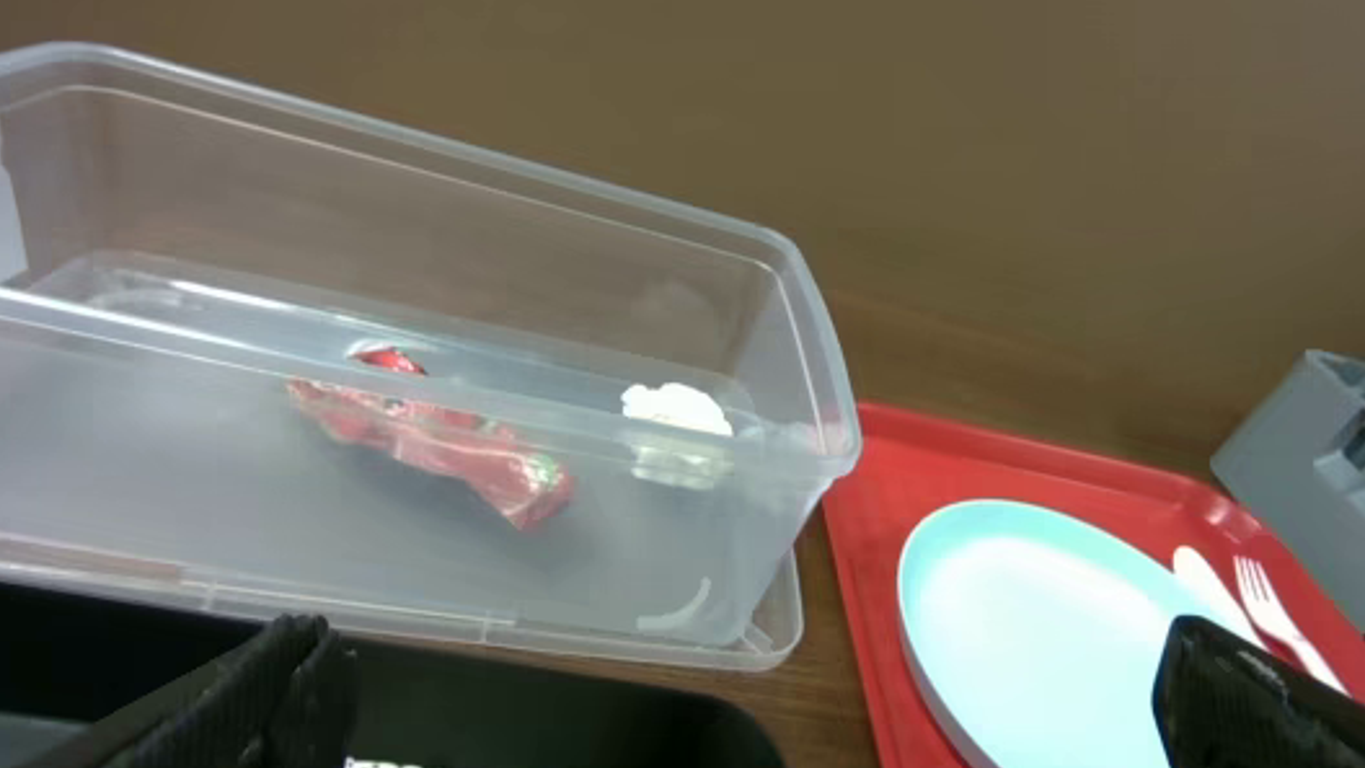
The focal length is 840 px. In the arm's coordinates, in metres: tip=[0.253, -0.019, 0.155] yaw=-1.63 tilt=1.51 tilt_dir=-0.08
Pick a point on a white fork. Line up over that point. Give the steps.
White fork: at (1262, 606)
Spot straight below the gripper: below the image
Offset right in the image: about 0.336 m
Offset up in the image: about 0.254 m
Image right, in the arm's axes = (cos(yaw), sin(yaw)) = (cos(-1.63), sin(-1.63)) = (-0.059, -0.998)
Image up, in the arm's axes = (-sin(yaw), cos(yaw)) = (0.998, -0.059)
Move = offset right * image right + offset up * image up = 0.336 * (-0.059, -0.998) + 0.254 * (0.998, -0.059) = (0.234, -0.350) m
Goal = tip + move = (0.253, -0.019) + (0.234, -0.350) = (0.487, -0.369) m
Distance to move = sqrt(0.234^2 + (-0.350)^2) = 0.421 m
Lined up to begin with (within 0.02 m)? 0.421 >= 0.02, so no
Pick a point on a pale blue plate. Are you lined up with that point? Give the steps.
Pale blue plate: at (1040, 606)
Spot straight below the gripper: below the image
Offset right in the image: about 0.194 m
Offset up in the image: about 0.217 m
Image right, in the arm's axes = (cos(yaw), sin(yaw)) = (cos(-1.63), sin(-1.63)) = (-0.059, -0.998)
Image up, in the arm's axes = (-sin(yaw), cos(yaw)) = (0.998, -0.059)
Move = offset right * image right + offset up * image up = 0.194 * (-0.059, -0.998) + 0.217 * (0.998, -0.059) = (0.205, -0.206) m
Goal = tip + move = (0.253, -0.019) + (0.205, -0.206) = (0.458, -0.225) m
Distance to move = sqrt(0.205^2 + (-0.206)^2) = 0.291 m
Lined up (within 0.02 m)? 0.291 >= 0.02, so no
